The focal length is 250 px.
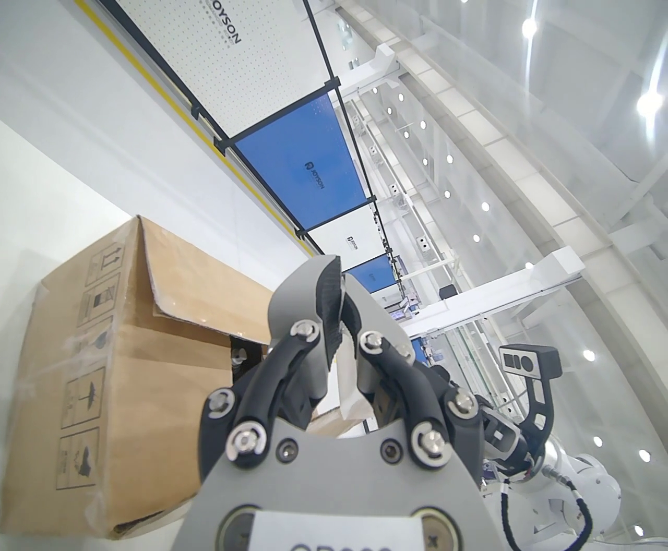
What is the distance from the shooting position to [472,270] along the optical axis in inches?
273.33

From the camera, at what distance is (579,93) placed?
3.476 meters

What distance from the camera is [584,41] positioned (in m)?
2.920

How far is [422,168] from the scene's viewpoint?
7744 mm

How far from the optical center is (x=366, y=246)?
4252 millimetres

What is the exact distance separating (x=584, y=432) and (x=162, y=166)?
8395 mm

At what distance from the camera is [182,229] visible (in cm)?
138.1

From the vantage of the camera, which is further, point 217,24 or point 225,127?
point 225,127

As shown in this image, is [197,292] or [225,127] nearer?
[197,292]

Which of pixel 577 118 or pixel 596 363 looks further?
pixel 596 363

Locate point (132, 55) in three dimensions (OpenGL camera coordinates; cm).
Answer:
(-133.6, 140.9, -144.0)

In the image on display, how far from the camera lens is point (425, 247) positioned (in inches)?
276.18

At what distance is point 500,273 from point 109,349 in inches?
306.81

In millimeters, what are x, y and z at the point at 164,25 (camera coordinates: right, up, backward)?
(-1122, 1584, -1420)

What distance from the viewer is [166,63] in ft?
5.233

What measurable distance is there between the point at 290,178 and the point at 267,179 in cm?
24.1

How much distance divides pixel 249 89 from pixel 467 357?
814.7 centimetres
